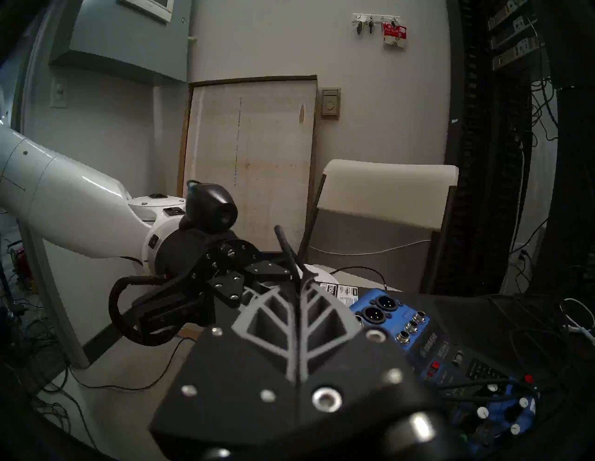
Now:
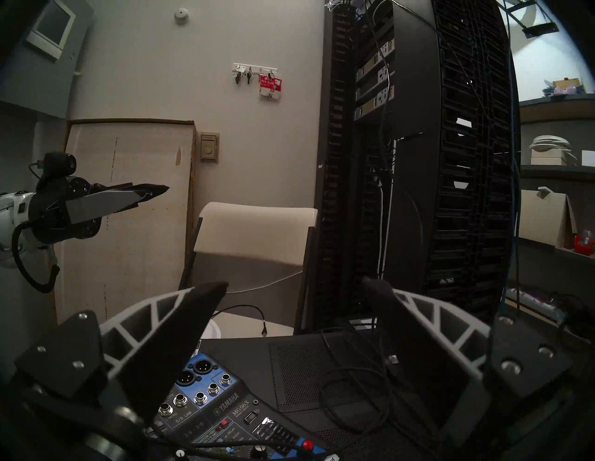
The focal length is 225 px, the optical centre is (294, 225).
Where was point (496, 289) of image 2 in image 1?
out of view
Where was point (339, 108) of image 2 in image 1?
[473, 57]
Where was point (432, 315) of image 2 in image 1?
on the gripper
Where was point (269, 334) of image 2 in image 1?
hidden
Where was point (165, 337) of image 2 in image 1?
on the gripper
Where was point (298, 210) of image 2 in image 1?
[436, 168]
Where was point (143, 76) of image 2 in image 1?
[261, 35]
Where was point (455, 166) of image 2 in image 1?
out of view
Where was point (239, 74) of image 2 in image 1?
[360, 24]
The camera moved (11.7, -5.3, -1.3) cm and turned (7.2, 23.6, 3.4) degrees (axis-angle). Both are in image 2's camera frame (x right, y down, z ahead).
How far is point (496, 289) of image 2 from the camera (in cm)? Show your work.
Same point in image 1: out of view, so can't triangulate
Estimated depth ≈ 50.6 cm
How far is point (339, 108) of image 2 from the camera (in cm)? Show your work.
Same point in image 1: (473, 57)
Lens distortion: too large to triangulate
Estimated depth ≈ 99.3 cm
